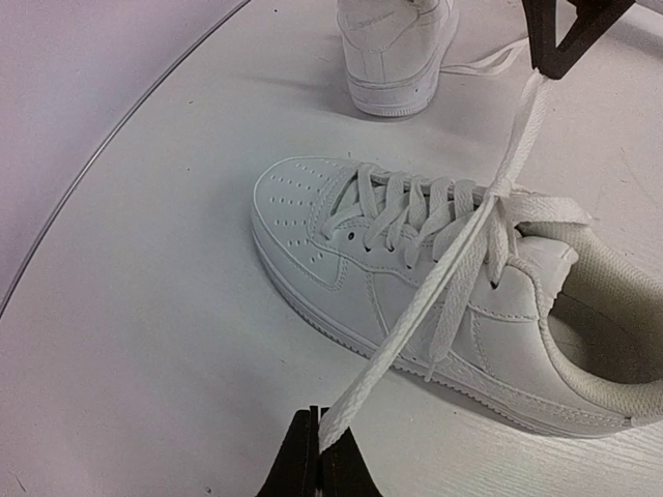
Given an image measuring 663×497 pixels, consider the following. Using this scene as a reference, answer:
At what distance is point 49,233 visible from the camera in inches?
14.25

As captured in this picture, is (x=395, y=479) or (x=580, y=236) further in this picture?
(x=395, y=479)

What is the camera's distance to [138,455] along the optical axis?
21.3cm

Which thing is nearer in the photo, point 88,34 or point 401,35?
point 401,35

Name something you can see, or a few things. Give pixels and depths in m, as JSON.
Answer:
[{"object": "crossing", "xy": [499, 193], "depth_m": 0.118}]

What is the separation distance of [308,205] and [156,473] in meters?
0.225

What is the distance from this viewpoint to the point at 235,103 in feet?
1.185

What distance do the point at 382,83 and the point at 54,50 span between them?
1.391 feet

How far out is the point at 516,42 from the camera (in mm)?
303

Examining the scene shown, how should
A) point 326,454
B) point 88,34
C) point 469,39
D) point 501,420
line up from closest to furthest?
point 326,454 → point 501,420 → point 469,39 → point 88,34

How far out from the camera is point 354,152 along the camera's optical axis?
0.287 metres

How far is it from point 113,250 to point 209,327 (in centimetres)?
15.3

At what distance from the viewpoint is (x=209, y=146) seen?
1.107 feet

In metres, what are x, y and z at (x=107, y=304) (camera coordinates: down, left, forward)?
(0.058, 0.201, 0.283)

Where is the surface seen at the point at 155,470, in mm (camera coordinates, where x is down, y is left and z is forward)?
(171, 125, 205)

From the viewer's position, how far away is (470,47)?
0.315 metres

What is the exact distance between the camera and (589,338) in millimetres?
153

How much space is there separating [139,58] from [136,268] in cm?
35.0
